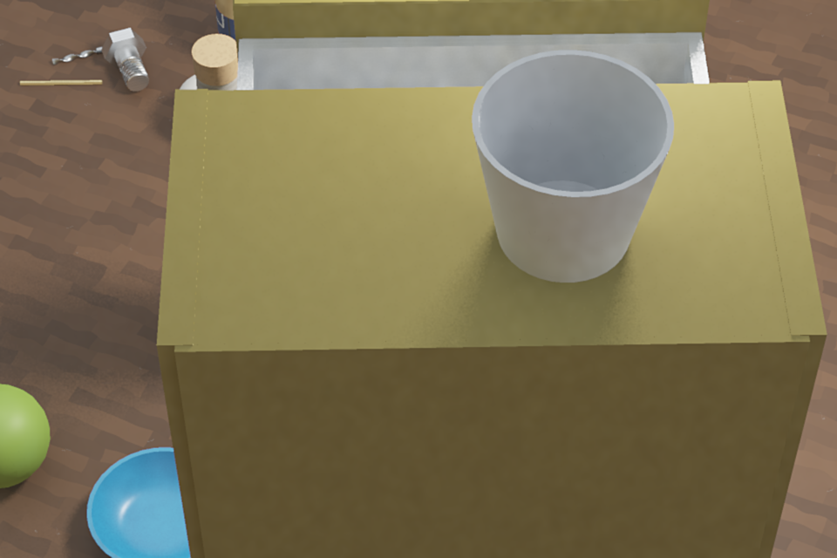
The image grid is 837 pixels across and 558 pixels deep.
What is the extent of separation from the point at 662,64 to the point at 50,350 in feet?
1.974

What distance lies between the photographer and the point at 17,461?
1440 mm

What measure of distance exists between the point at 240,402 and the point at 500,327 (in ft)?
0.425

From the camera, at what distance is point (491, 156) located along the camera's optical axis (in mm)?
924

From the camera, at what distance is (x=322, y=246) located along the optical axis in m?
0.991

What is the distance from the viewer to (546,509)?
106.1cm

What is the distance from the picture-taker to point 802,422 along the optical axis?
101.1cm

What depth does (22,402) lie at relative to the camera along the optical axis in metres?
1.450

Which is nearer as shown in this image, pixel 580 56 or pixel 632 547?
pixel 580 56

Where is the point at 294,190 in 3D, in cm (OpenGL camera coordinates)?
(-6.1, 4.3, -101.3)

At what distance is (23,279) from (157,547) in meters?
0.272

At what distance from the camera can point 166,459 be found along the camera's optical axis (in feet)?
4.829

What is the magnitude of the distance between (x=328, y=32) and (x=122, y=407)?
47.7cm

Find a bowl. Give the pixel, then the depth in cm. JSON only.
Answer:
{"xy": [139, 507], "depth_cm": 146.4}

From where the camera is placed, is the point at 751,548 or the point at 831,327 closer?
the point at 751,548

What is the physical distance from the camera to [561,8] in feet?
3.707

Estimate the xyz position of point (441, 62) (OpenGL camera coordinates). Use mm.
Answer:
(13, 120, -1149)

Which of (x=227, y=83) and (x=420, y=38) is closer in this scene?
(x=420, y=38)

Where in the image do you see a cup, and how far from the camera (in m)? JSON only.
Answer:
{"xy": [569, 148], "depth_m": 0.999}
